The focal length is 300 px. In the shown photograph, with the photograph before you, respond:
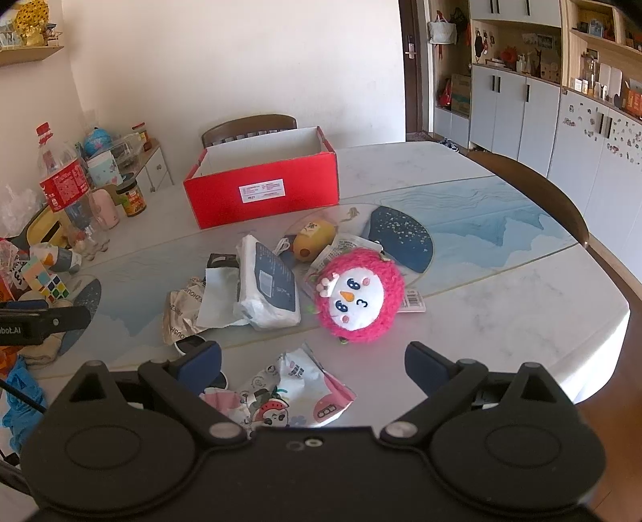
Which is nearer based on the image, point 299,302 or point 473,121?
point 299,302

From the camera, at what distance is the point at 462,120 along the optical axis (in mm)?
2363

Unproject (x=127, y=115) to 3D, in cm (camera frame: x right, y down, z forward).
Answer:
(-88.3, -74.8, 105.1)

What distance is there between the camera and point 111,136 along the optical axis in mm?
1082

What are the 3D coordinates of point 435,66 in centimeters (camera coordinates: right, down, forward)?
(125.1, -218.0, 238.0)

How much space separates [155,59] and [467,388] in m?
1.512

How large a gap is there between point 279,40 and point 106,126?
0.911 metres

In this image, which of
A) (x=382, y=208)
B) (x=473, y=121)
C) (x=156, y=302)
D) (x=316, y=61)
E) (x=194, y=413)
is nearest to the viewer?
(x=194, y=413)

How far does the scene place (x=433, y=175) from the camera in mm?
625

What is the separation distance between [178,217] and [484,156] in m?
0.784

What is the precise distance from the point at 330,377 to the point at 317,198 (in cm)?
36.4

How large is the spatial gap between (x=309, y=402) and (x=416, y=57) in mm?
3500

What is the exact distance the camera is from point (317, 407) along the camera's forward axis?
253 mm

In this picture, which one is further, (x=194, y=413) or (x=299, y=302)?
(x=299, y=302)

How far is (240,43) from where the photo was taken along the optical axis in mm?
1003

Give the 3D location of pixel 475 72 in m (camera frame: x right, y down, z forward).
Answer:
(1.409, -1.778, 1.906)

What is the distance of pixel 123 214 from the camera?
68.3cm

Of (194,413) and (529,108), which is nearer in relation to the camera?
(194,413)

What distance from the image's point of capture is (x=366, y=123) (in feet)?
4.620

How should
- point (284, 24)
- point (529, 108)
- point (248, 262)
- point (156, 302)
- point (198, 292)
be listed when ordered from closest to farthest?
1. point (248, 262)
2. point (198, 292)
3. point (156, 302)
4. point (284, 24)
5. point (529, 108)

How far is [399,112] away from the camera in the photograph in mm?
1394

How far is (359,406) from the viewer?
0.269 m

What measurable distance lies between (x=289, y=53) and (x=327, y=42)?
18.8 cm
